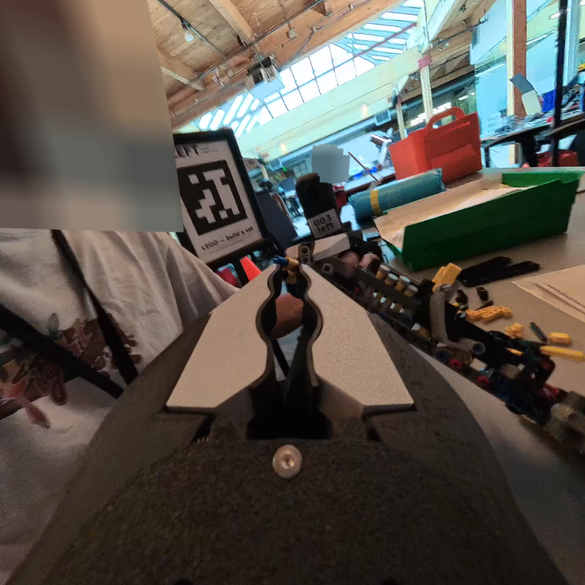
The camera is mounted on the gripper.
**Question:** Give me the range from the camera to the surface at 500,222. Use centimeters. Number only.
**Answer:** 44.8

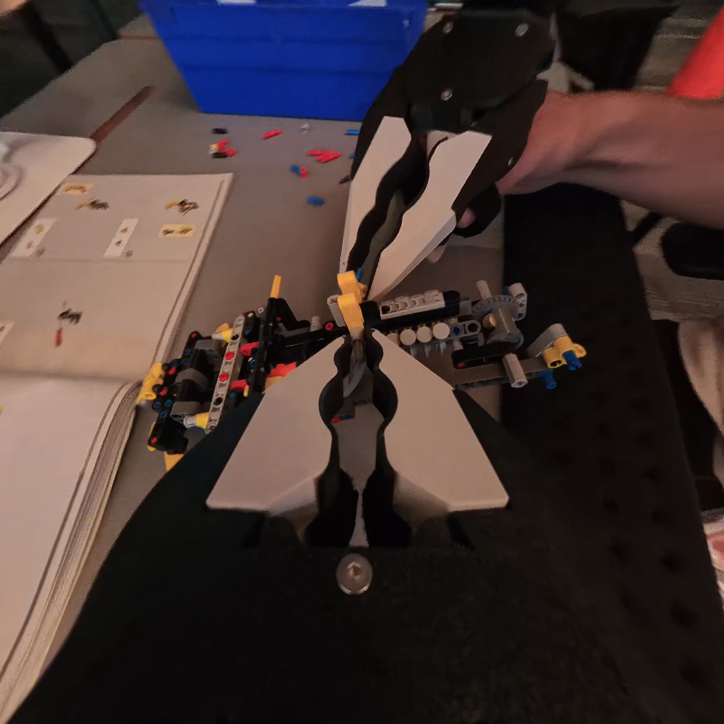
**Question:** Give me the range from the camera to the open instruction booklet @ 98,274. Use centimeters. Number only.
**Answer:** 27.9

